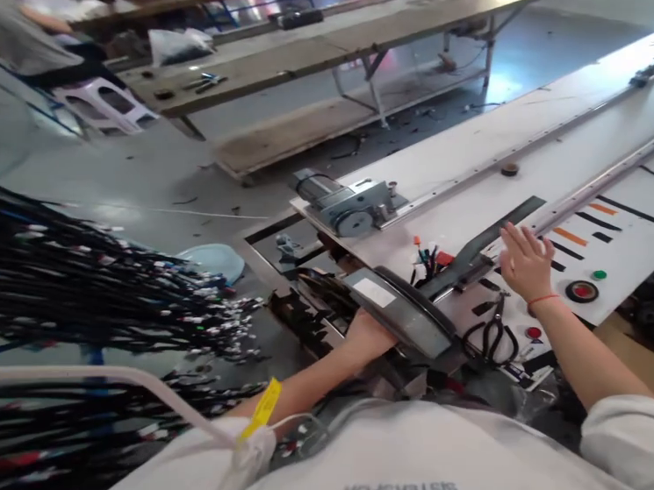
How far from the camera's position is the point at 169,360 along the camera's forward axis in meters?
1.78

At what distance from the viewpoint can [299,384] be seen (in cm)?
35.6

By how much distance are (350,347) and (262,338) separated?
4.452 ft

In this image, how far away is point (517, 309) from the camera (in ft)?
1.48

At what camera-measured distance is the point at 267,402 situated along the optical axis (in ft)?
0.60

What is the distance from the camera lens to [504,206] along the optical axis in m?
0.62

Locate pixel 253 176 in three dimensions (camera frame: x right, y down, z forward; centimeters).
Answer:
(-55.2, -75.1, 281.9)

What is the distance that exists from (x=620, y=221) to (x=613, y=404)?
1.884ft

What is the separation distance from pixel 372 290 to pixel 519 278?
23.3 cm

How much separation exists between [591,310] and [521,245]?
0.26 m

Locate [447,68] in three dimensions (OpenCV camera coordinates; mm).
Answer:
(996, -1986, 2284)

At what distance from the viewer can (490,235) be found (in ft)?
1.32

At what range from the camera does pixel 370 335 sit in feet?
1.43

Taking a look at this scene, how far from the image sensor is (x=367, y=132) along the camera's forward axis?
244.9 cm

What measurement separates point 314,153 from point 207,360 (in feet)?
6.99

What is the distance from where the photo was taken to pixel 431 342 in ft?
1.18

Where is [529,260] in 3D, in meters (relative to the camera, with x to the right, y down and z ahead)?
(0.309, 0.029, 0.362)
